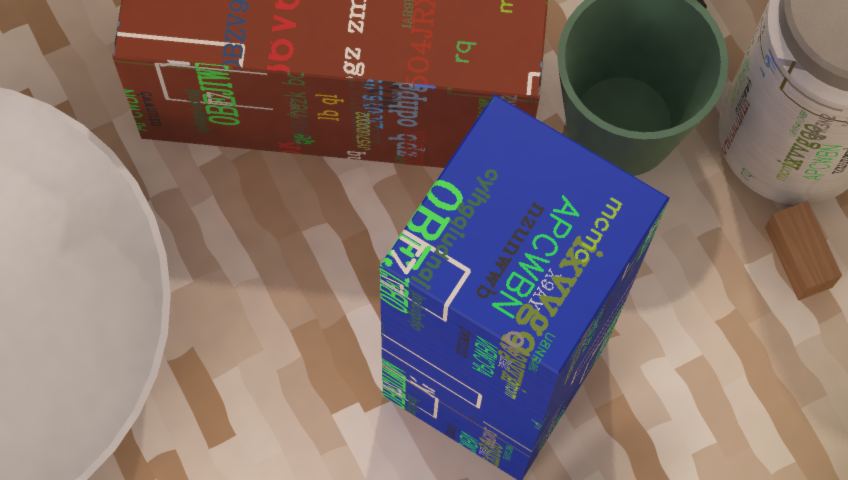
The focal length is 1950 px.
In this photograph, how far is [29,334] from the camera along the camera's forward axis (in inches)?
32.47

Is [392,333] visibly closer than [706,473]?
Yes

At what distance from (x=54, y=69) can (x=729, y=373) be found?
324 mm

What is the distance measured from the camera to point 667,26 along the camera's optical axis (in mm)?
818

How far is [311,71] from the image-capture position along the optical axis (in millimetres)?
765

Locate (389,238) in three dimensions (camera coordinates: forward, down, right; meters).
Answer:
(0.844, -0.001, -0.015)

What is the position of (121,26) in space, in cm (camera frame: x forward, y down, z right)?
(77.0, -8.4, -11.9)

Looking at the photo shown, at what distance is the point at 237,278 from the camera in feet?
2.75

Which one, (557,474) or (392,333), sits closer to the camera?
(392,333)

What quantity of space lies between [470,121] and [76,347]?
19.2cm

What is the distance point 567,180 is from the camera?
64.6cm

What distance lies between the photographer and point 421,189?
85.1cm

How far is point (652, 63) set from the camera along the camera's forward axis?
2.778 feet

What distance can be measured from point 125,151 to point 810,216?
297 millimetres

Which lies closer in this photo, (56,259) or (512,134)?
(512,134)

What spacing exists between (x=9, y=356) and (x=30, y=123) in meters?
0.10

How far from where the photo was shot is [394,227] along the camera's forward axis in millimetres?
845
